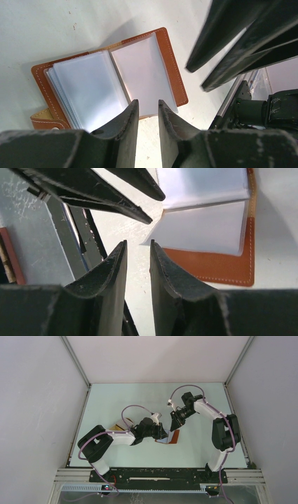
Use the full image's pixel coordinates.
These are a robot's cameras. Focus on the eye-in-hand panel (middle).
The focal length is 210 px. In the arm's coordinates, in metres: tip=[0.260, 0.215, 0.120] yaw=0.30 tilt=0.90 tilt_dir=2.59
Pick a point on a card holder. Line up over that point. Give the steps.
Card holder: at (224, 268)
Where the gripper would land: (185, 225)
Gap right in the image ≈ 0.044 m
Gap up in the image ≈ -0.028 m
Image right, in the arm's axes = (cos(yaw), sin(yaw)) = (cos(0.30), sin(0.30)) = (0.955, 0.296)
Image up, in the arm's axes = (-sin(yaw), cos(yaw)) = (-0.296, 0.955)
Move = gap right × image right + gap up × image up = 0.044 × (0.955, 0.296) + (-0.028) × (-0.296, 0.955) = (0.050, -0.014) m
Target = tip + move = (0.260, 0.215) + (0.050, -0.014) = (0.310, 0.201) m
Distance to move = √(0.050² + (-0.014)²) = 0.052 m
Lined up before moving (within 0.02 m)? 0.052 ≥ 0.02, so no
